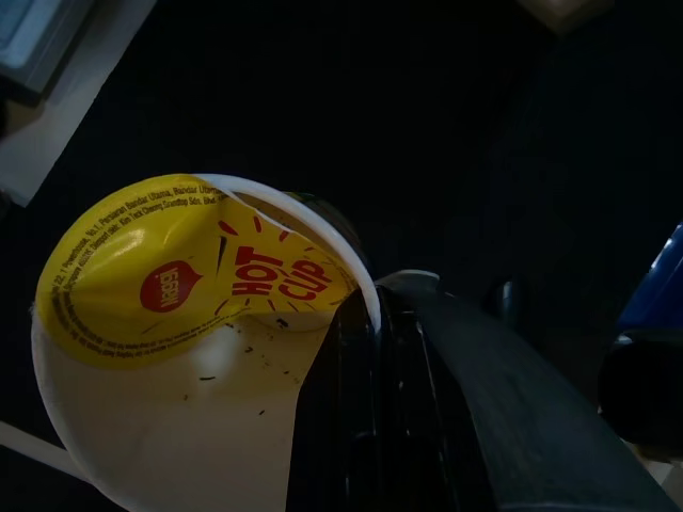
Operator: How far from the camera would you say the white noodle cup located at (160, 426) is (metres)? Roughly is fine. Answer in JSON.
Robot: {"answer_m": 0.12}
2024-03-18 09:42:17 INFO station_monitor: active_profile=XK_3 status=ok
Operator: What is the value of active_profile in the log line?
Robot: The active_profile value is XK_3.
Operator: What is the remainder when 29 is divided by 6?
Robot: The remainder is 5.
Operator: how far away is point (98, 417) from the camera in this shot
Report lengths in metres. Roughly is fine. Answer in JSON.
Robot: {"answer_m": 0.11}
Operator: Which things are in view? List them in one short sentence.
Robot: There is a white cup with a yellow lid, a dark gripper, a blue object at the right edge and a pale object in the top left corner.
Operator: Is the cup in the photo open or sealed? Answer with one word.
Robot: Open
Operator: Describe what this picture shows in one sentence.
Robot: A dark gripper is at the rim of a white cup with a yellow Maggi Hot Cup lid peeled back, against a very dark background.
